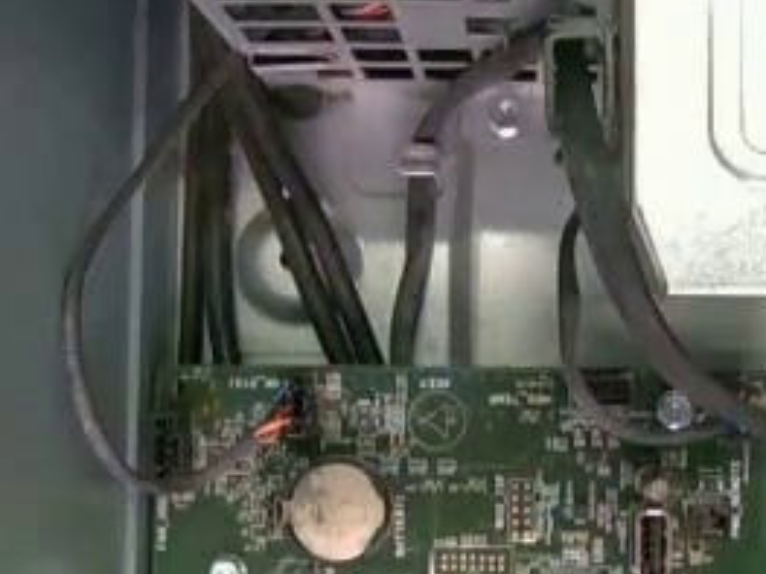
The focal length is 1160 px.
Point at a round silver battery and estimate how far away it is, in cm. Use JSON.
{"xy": [339, 499], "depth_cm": 24.0}
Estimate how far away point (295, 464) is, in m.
0.246
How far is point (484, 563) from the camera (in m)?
0.246
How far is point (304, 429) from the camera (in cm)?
24.6
